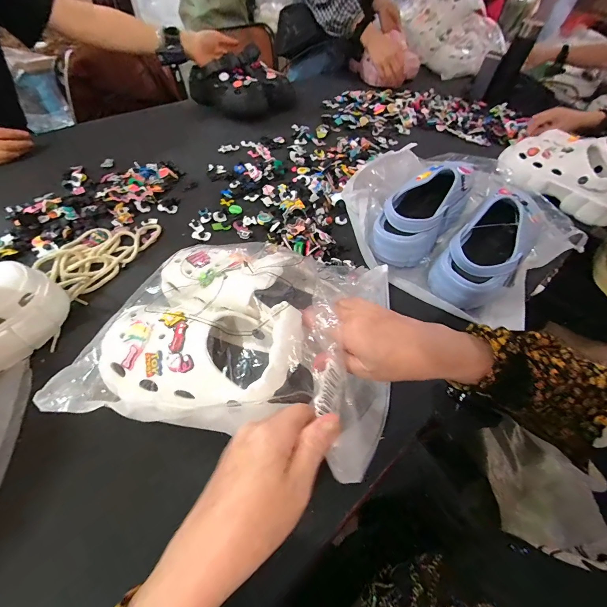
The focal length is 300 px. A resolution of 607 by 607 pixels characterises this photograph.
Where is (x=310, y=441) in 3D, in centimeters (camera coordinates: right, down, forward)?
(0.5, 9.5, 20.3)

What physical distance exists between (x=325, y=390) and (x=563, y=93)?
170.9 cm

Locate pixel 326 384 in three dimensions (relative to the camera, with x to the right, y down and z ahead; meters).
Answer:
(0.018, 0.065, 0.236)

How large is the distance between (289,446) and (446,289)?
0.35 metres

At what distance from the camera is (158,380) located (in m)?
0.30

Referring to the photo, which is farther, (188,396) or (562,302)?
(562,302)

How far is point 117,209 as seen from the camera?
0.52 metres

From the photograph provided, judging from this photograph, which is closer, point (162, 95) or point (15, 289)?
point (15, 289)

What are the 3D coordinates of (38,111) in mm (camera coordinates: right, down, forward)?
(-1688, -1227, 1884)

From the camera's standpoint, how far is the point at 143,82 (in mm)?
1178

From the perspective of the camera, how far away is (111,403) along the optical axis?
30.5cm

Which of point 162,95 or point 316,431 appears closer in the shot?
point 316,431

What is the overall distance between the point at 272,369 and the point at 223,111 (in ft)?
2.71

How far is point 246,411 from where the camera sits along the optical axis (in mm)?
273

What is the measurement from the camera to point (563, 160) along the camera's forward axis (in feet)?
2.09

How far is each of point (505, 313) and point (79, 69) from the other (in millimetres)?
1491

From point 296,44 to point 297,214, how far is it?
1.01 metres

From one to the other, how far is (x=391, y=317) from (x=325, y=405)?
0.11 metres

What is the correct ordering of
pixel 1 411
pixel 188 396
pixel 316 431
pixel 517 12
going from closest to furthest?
pixel 316 431
pixel 188 396
pixel 1 411
pixel 517 12

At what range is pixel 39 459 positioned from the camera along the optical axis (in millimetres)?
305

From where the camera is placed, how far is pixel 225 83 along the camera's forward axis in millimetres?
777

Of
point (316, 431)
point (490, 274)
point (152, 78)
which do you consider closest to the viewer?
point (316, 431)

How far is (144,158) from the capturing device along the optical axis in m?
0.67
